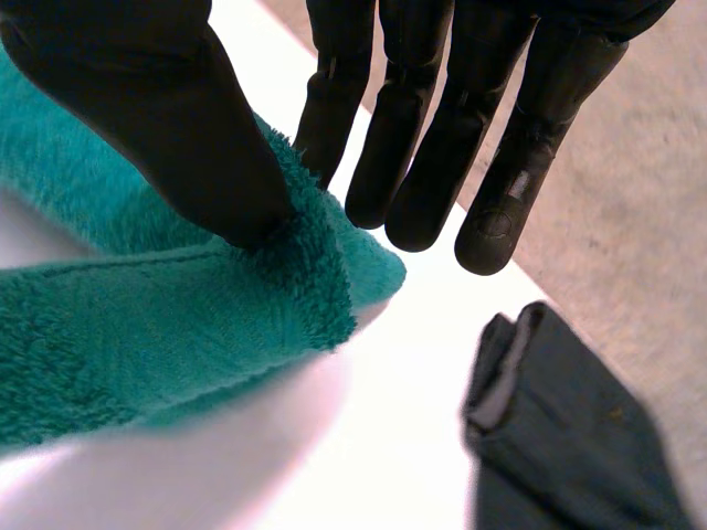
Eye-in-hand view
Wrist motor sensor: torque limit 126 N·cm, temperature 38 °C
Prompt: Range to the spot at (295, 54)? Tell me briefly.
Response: Maybe 0.737 m.

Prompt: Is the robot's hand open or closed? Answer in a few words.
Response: Mostly open, fingers extended

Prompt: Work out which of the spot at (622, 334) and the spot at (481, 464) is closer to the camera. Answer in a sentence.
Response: I'd say the spot at (481, 464).

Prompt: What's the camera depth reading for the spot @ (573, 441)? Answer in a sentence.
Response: It's 0.348 m away.

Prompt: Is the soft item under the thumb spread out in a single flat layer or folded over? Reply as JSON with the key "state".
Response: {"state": "folded over"}

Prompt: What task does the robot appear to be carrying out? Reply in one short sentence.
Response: The robot appears to be handling a teal towel on a white surface.

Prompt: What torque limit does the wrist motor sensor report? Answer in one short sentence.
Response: The wrist motor sensor reports a torque limit of 126 N·cm.

